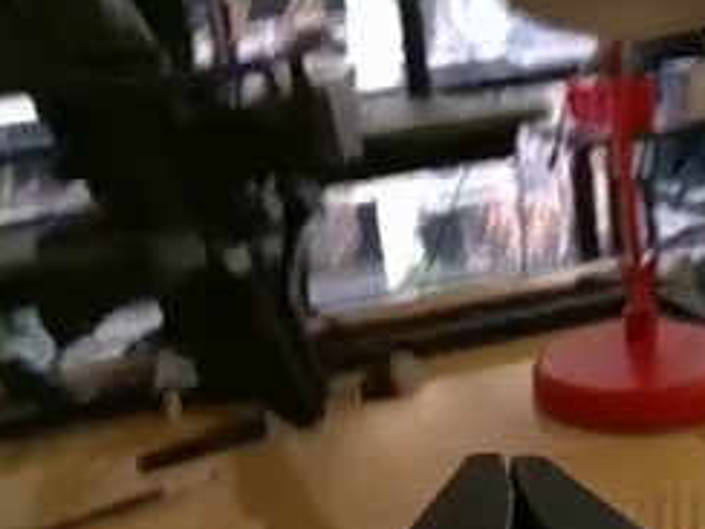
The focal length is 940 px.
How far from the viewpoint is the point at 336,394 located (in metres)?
0.728

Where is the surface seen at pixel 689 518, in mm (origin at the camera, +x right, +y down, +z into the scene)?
(175, 132, 465)

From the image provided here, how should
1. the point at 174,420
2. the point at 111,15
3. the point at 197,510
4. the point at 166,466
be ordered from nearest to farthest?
the point at 111,15
the point at 197,510
the point at 166,466
the point at 174,420

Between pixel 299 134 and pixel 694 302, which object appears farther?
pixel 694 302

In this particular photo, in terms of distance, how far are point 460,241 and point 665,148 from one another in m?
0.820

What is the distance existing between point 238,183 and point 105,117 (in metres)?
0.057

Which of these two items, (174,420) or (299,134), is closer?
(299,134)

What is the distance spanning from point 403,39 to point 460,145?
52.4 cm

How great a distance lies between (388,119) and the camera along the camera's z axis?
4.263 feet

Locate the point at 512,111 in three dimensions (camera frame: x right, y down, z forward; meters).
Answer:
(0.212, -0.199, 1.228)

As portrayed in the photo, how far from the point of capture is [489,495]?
0.089 m

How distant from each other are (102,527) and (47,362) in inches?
9.76

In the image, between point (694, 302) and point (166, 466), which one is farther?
point (694, 302)

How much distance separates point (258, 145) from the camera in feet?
1.276

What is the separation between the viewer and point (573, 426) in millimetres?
597

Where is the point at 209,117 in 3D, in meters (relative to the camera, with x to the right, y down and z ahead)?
(-0.056, -0.058, 0.383)

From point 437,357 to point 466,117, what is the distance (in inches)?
20.81

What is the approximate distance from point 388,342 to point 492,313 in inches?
3.98

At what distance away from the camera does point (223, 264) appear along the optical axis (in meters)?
0.373

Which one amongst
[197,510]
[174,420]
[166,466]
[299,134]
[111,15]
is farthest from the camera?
[174,420]

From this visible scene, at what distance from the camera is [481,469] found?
0.321ft

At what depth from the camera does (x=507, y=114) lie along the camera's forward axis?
3.998ft

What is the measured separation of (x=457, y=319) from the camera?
81.0 centimetres
